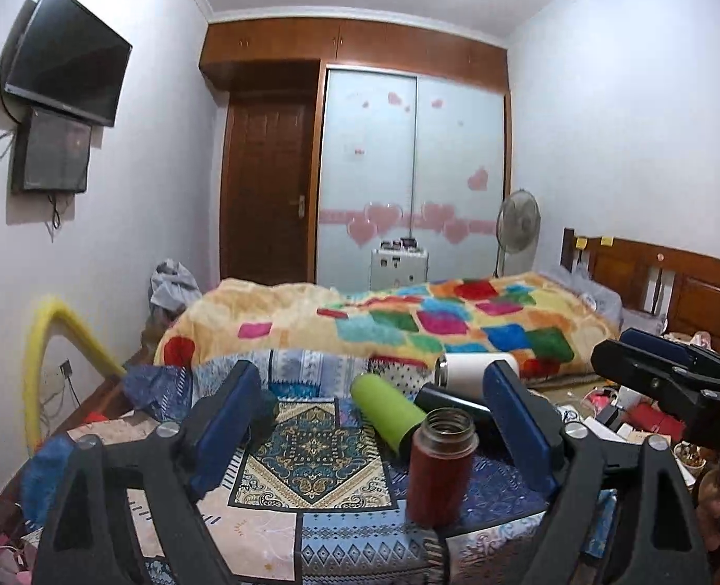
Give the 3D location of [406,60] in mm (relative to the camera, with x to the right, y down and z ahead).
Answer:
(343, -1769, 1970)

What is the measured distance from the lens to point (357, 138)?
2.14m

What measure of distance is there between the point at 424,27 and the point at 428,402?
2.74m

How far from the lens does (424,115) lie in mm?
2118

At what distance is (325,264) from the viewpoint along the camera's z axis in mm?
2334

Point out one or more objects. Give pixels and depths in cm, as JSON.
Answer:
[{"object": "patterned cloth", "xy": [267, 531], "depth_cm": 24.7}]

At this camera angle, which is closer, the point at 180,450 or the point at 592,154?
the point at 180,450

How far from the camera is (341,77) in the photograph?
6.589ft

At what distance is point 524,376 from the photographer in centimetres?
82.4

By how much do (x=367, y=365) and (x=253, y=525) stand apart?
1.653 feet

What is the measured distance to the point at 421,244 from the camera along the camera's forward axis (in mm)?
2338

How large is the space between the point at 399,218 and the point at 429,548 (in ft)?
7.28

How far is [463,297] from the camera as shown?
126.2 centimetres

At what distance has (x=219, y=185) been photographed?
265.4cm

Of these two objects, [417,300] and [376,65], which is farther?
[376,65]

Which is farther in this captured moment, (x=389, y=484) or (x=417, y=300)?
(x=417, y=300)

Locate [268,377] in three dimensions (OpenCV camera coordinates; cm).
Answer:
(-20.3, 18.8, 67.1)

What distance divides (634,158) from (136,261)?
8.764 feet
